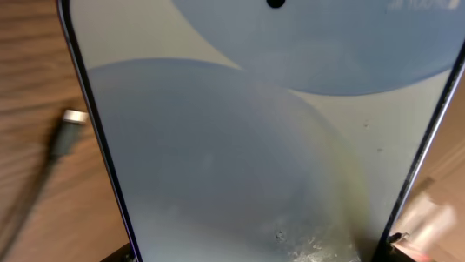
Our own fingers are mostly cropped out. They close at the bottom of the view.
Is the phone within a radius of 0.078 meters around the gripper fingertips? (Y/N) Y
